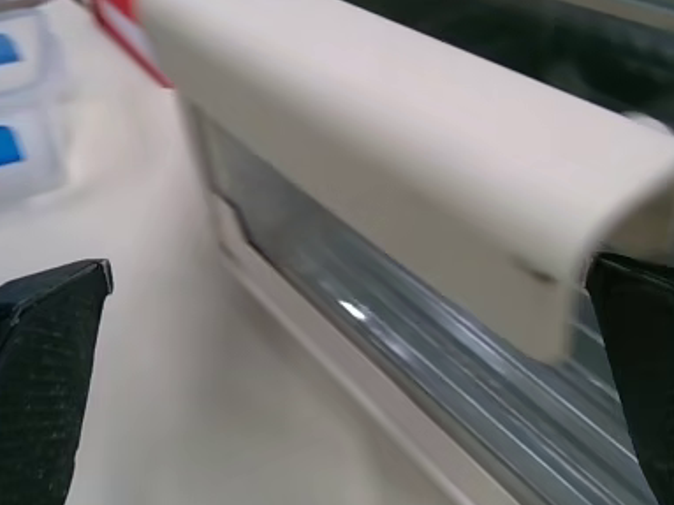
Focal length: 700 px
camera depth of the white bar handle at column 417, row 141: 9.9 centimetres.
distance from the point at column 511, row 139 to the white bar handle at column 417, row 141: 1.4 centimetres.
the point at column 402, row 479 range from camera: 23.7 centimetres.
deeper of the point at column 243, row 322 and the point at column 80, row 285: The point at column 243, row 322.
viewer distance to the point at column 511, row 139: 9.2 centimetres.
